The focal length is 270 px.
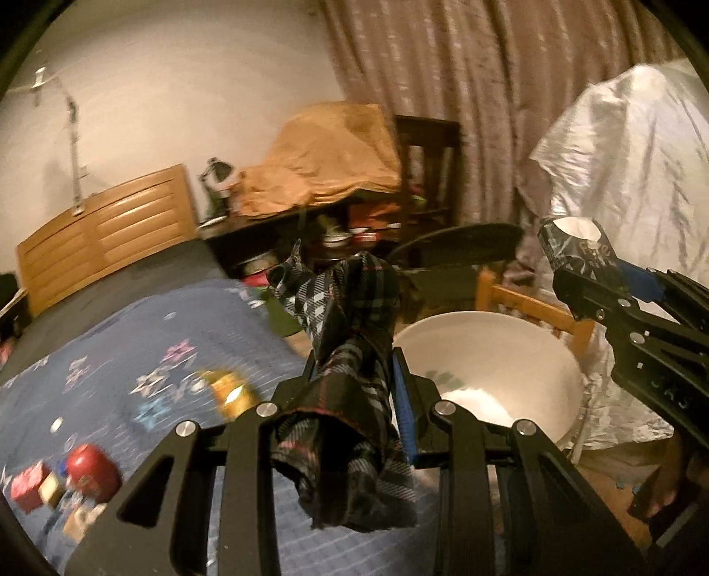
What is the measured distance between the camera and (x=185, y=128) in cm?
130.3

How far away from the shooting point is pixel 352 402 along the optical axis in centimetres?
7.7

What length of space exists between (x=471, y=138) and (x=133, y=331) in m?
1.391

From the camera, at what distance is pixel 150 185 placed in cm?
127.6

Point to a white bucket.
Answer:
(488, 355)

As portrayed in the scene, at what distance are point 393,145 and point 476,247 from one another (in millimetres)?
930

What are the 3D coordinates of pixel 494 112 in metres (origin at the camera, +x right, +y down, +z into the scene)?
(0.575, -0.756, 0.848)

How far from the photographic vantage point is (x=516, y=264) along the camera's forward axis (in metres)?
1.089

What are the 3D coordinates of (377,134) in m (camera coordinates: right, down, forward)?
(0.115, -0.916, 1.385)

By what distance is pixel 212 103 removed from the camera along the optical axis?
1.341 m

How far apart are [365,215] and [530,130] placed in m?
0.933

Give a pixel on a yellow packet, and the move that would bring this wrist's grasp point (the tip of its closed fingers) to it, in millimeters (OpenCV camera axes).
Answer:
(231, 392), offset (-141, 77, 137)

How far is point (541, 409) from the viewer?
0.288m

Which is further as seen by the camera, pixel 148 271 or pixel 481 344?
pixel 148 271

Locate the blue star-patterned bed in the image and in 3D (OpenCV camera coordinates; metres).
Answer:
(133, 377), at (-0.412, 0.155, 0.356)

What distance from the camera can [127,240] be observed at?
48.88 inches

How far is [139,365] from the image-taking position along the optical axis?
388 millimetres

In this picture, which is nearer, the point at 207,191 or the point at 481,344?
the point at 481,344

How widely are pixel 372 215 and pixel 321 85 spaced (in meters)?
1.343

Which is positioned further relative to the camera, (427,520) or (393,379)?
(427,520)

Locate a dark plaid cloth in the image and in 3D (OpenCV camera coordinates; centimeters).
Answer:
(350, 377), at (-0.2, 2.8, 8.7)
